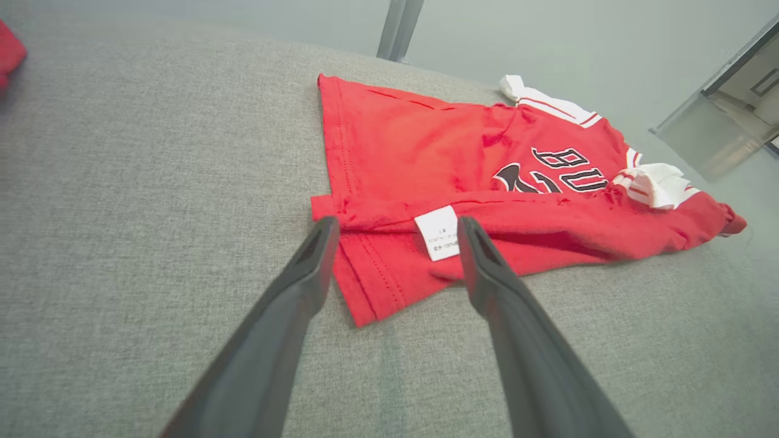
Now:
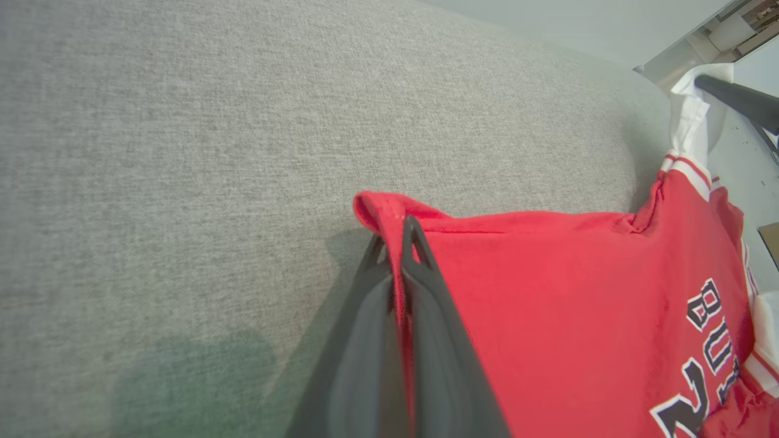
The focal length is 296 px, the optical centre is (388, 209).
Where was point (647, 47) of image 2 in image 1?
[653, 110]
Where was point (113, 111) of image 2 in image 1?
[268, 89]
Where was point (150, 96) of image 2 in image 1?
[282, 86]
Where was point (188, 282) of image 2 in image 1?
[293, 143]
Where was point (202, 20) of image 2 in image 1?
[304, 64]
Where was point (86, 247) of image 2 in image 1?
[256, 125]
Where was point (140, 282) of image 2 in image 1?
[275, 139]
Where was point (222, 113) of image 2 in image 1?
[312, 95]
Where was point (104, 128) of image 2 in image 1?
[264, 93]
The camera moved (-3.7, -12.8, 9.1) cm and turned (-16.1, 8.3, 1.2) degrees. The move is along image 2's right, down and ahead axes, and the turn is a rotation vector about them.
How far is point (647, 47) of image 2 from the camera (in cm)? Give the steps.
Match in image 1: (653, 110)
Lens distortion: too large to triangulate
Depth ~ 83.8 cm
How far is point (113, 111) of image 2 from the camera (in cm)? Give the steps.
Match in image 1: (268, 89)
Lens distortion: too large to triangulate
Depth ~ 10.5 cm
